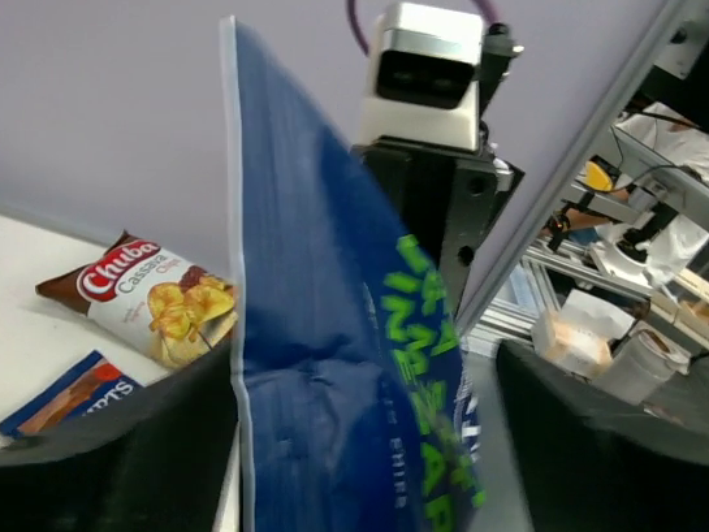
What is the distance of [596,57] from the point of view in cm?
69.0

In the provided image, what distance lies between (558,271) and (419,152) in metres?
1.212

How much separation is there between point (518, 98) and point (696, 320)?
2850 millimetres

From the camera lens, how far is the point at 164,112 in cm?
75.9

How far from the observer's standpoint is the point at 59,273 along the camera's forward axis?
0.747m

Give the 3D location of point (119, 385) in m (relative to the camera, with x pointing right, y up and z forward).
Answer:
(-0.279, -0.143, 0.610)

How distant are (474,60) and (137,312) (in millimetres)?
583

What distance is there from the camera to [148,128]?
0.775 meters

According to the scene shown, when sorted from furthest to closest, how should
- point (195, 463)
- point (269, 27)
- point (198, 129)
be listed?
point (198, 129) > point (269, 27) > point (195, 463)

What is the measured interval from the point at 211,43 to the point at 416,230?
57.7 cm

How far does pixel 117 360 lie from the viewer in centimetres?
66.5

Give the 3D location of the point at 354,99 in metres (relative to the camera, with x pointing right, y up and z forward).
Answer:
(0.001, 0.239, 0.737)

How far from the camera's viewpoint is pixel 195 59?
71.5 centimetres

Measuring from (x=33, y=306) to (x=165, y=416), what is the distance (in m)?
0.717

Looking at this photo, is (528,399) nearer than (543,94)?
Yes

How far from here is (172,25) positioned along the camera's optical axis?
2.272ft

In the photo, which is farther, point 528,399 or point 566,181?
point 566,181

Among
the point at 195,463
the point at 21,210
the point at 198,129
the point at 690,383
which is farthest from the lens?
the point at 690,383

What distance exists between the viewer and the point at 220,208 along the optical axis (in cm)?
84.8

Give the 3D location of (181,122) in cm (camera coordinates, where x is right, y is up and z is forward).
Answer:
(-25.5, 21.1, 76.7)

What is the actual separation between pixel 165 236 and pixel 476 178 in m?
0.754

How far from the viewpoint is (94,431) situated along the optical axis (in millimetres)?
79

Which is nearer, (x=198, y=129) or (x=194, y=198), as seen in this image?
(x=198, y=129)
